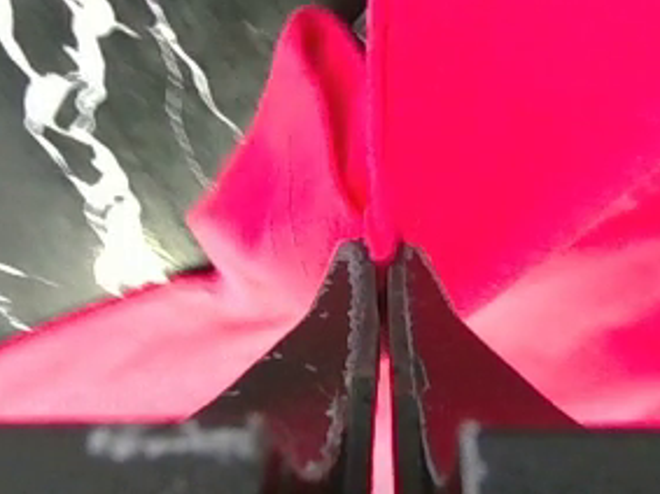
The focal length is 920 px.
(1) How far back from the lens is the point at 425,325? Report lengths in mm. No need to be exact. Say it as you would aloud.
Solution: one hundred seven millimetres
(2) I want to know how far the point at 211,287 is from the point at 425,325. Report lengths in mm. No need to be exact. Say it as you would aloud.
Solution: one hundred seventy-five millimetres
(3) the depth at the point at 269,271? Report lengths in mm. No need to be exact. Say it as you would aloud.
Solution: two hundred fifty-one millimetres
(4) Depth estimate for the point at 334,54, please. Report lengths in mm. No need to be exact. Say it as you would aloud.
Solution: two hundred twenty-nine millimetres
